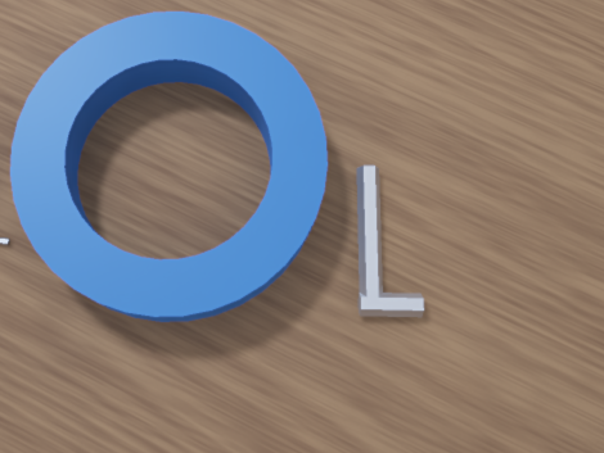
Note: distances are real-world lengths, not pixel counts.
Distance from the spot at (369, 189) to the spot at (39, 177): 0.123 m
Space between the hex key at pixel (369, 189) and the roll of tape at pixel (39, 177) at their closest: 0.013 m
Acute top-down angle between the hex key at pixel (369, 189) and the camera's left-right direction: 90 degrees
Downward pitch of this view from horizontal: 78 degrees
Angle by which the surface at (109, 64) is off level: 0 degrees
